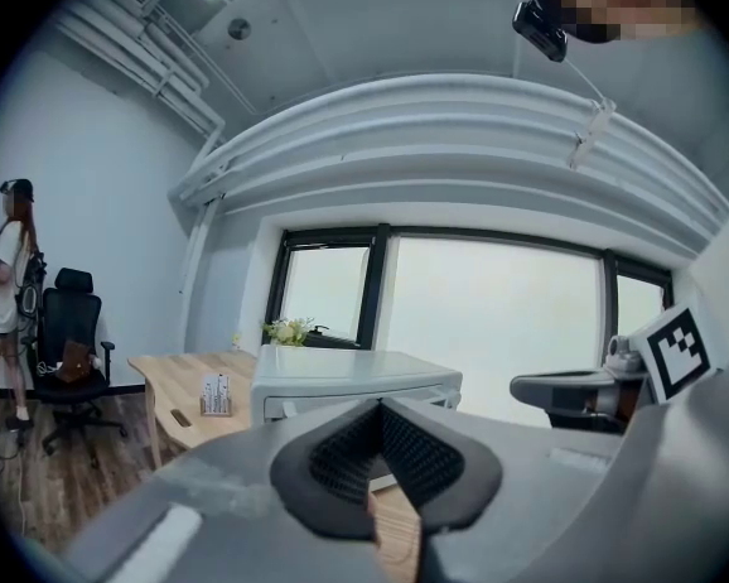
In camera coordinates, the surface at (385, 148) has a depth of 852 mm.
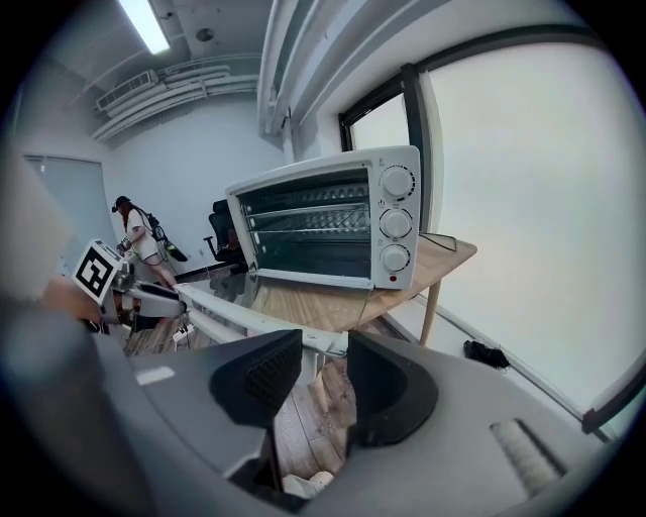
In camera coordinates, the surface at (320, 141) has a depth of 1305 mm.
